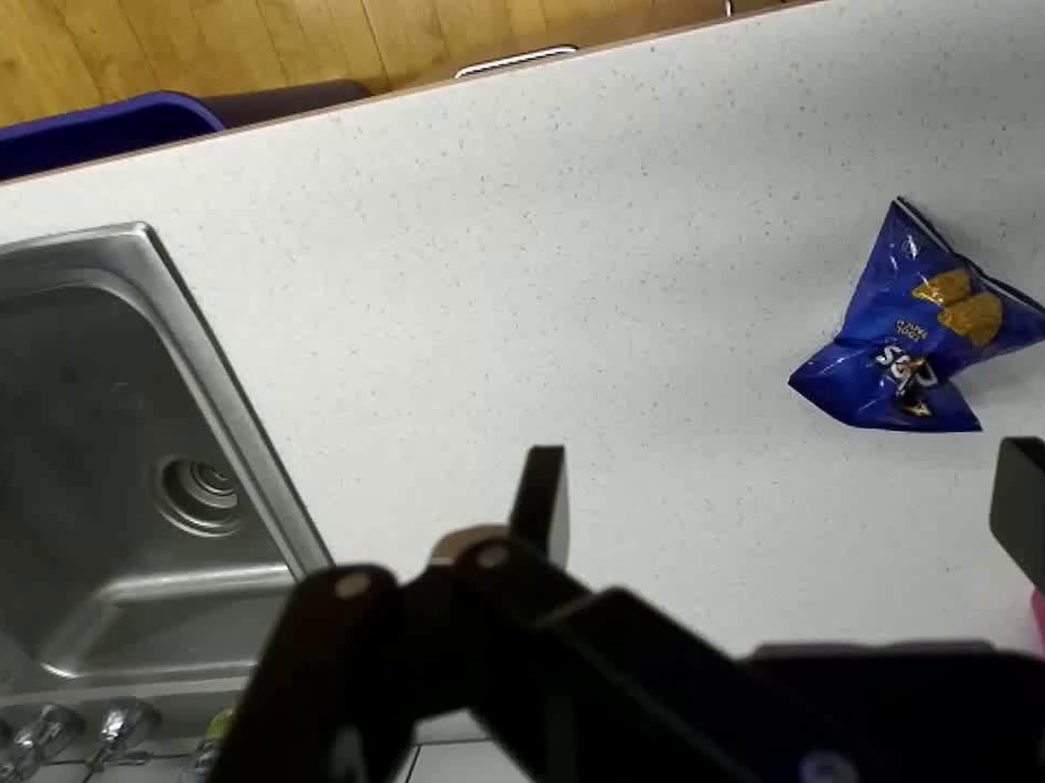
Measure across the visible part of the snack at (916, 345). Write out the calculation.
Real size: about 12.6 cm
Opposite edges: (856, 426), (977, 266)
Size in pixels = sqrt((977 - 856)^2 + (426 - 266)^2) = 201 px
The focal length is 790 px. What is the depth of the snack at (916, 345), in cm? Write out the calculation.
Depth = focal length * real size / size in pixels = 790 * 12.6 / 201 = 49.5 cm
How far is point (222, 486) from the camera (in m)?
0.90
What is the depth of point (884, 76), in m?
0.48
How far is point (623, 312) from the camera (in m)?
0.57
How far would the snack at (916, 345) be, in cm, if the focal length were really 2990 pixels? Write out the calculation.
Depth = focal length * real size / size in pixels = 2990 * 12.6 / 201 = 187.4 cm
